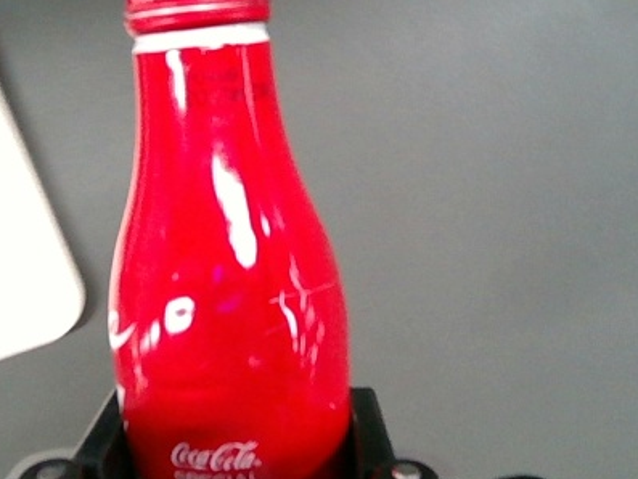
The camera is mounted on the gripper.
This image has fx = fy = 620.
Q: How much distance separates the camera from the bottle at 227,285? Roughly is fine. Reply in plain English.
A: In camera coordinates, the bottle at 227,285 has a depth of 0.11 m.
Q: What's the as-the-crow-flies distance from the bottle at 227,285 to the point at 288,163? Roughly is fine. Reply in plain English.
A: A string stretched from the bottle at 227,285 to the point at 288,163 would measure 0.03 m.
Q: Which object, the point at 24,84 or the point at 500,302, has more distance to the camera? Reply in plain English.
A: Between the point at 24,84 and the point at 500,302, the one lying at greater depth is the point at 500,302.
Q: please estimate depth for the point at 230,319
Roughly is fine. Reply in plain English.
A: Seen from the camera, the point at 230,319 lies at a depth of 0.11 m.
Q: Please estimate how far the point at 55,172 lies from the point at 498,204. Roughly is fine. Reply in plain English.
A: The 3D distance between the point at 55,172 and the point at 498,204 comes to 0.33 m.
